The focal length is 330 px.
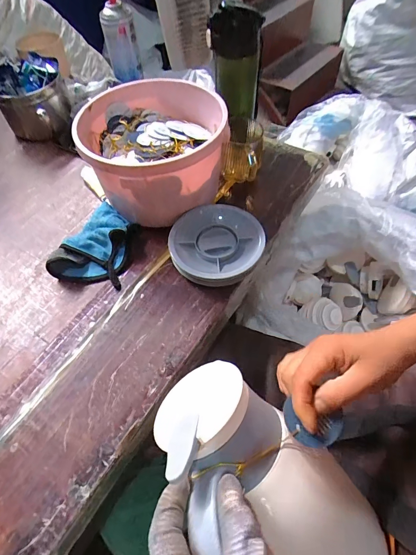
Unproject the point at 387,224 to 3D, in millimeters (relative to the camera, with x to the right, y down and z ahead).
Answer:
(344, -102, 631)

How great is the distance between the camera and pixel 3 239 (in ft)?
1.800

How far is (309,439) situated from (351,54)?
85.68 inches

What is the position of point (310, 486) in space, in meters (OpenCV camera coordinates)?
(0.084, 0.170, 0.268)

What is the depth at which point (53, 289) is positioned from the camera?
49.0cm

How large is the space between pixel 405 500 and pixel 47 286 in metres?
0.505

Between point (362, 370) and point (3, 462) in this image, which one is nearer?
point (362, 370)

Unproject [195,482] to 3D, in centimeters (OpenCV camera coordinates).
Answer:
(-1.0, 15.3, 24.6)

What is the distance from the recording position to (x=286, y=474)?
10.39 inches

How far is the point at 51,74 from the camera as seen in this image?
0.673 metres

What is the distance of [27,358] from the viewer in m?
0.430

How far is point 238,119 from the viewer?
56.8 centimetres

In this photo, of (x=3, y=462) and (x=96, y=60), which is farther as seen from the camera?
(x=96, y=60)

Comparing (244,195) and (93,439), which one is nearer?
(93,439)

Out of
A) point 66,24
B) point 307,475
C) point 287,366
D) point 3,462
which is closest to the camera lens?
point 307,475

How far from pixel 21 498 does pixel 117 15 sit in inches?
32.52

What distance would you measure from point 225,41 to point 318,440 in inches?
21.89

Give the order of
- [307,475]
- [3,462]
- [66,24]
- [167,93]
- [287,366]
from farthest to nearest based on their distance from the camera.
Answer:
[66,24]
[167,93]
[3,462]
[287,366]
[307,475]

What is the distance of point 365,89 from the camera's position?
2.018 metres

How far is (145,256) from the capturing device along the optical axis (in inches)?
20.40

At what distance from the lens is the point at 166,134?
529mm

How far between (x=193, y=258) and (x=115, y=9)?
22.25 inches

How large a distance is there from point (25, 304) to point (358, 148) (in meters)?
1.124
